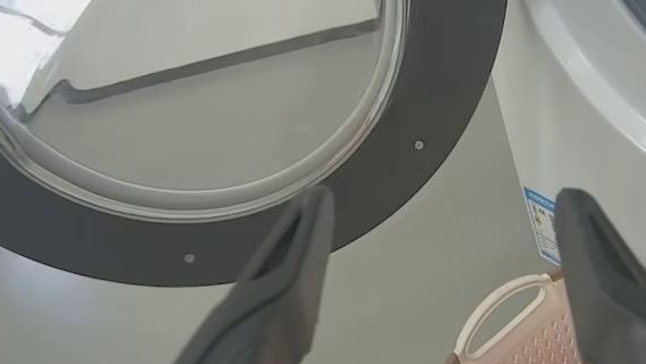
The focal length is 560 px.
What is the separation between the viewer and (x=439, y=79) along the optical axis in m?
0.416

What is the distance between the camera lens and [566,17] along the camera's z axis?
0.403 metres

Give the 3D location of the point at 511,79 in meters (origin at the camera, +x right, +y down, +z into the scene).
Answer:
(0.174, -0.095, 0.493)

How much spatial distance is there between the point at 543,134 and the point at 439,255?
0.283 meters

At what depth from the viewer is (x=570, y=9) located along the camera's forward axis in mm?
396

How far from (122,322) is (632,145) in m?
0.754

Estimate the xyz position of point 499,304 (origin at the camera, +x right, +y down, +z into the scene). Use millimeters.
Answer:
(148, 104, 465)

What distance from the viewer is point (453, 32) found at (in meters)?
0.398

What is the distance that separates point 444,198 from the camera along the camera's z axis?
0.822 m

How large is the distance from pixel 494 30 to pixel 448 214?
422 mm

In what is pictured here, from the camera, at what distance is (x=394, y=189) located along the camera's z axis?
0.457 meters

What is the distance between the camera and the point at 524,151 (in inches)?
21.26

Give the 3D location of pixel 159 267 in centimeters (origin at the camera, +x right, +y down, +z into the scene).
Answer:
(-12.1, 6.3, 45.8)

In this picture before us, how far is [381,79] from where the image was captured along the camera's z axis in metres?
0.406

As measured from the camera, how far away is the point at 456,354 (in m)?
0.449
